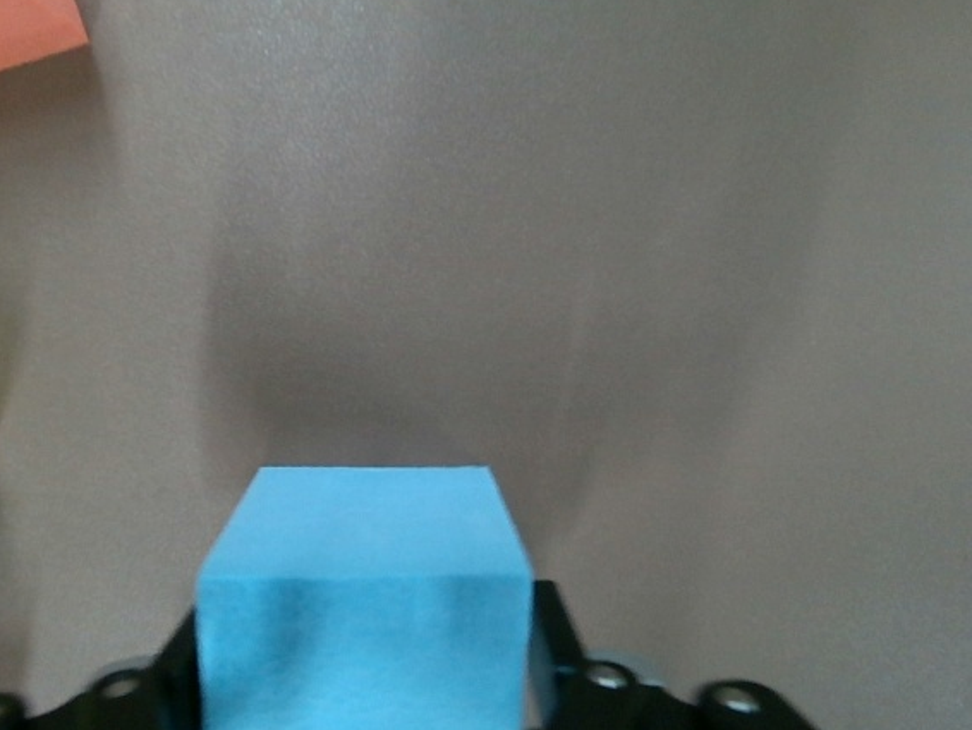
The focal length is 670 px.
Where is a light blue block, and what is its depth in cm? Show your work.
Pixel: (363, 593)
Opposite edges: (198, 620), (528, 620)
Apparent size = 528 − 198 = 330 px
Physical size ≈ 5.8 cm
Depth = focal length × physical size ÷ apparent size = 670 × 5.8 ÷ 330 = 11.8 cm
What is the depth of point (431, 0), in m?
0.155
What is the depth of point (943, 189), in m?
0.167
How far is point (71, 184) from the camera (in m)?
0.158
